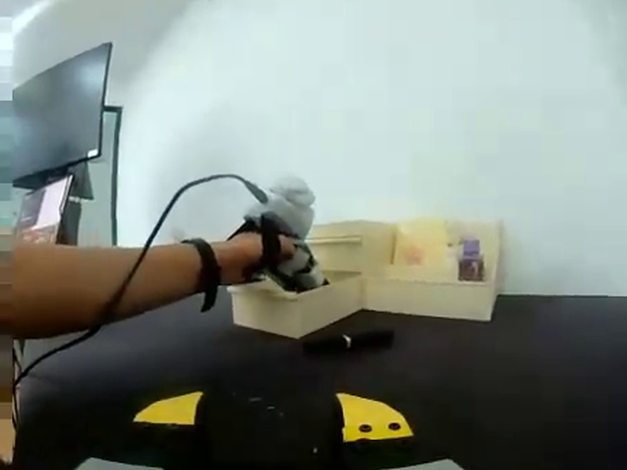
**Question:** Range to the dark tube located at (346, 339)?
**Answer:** It's 29.1 centimeters away.

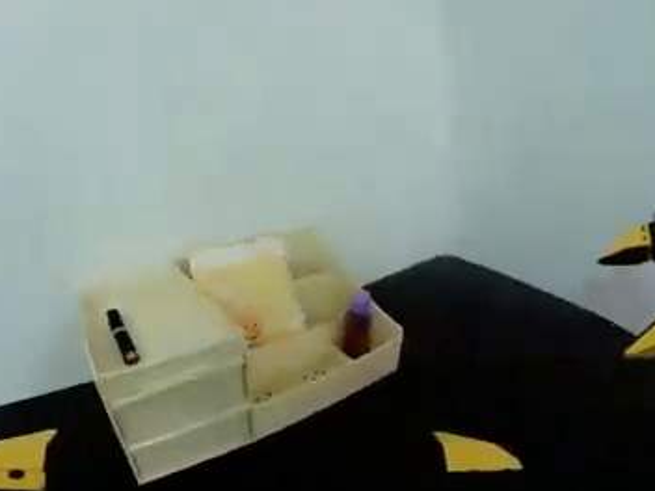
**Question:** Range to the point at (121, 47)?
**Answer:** It's 37.2 centimeters away.

